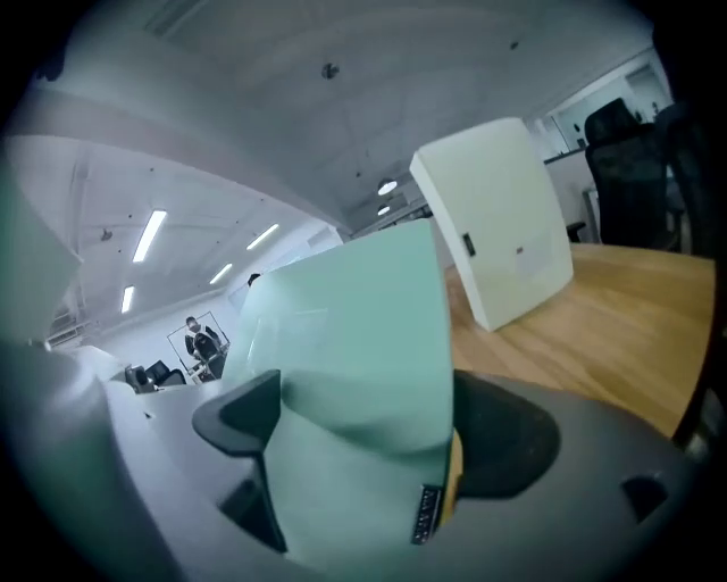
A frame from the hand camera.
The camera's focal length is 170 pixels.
viewer distance to the white box near (500, 222):
8.3 in.
estimated depth of the point at (406, 385):
2.4 in.
real distance the white box near (500, 222) to the green box near (352, 340):
11.0 in.
lens-to-green box near (352, 340) distance:
3.1 in.
the point at (344, 151) depth estimate:
132.0 in.
